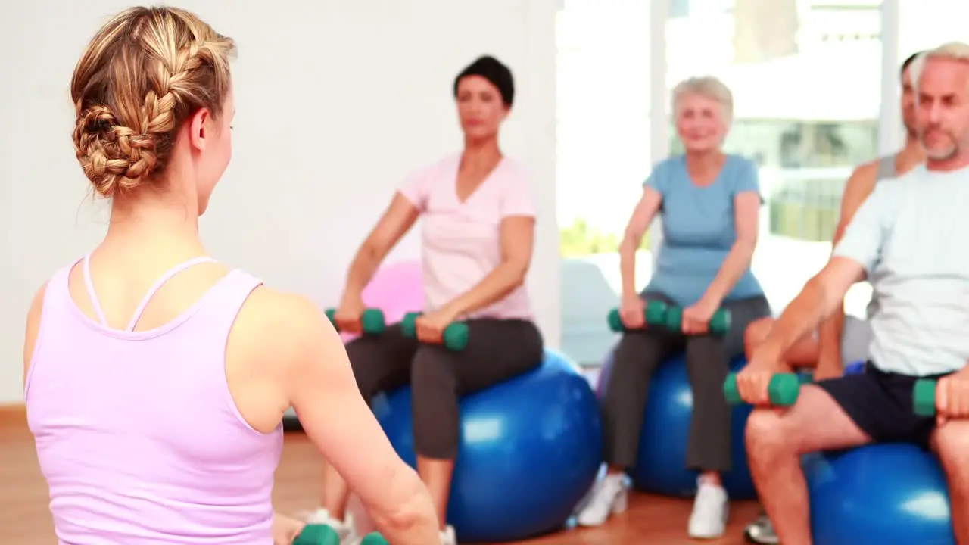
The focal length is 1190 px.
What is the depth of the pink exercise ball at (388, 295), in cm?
362.9
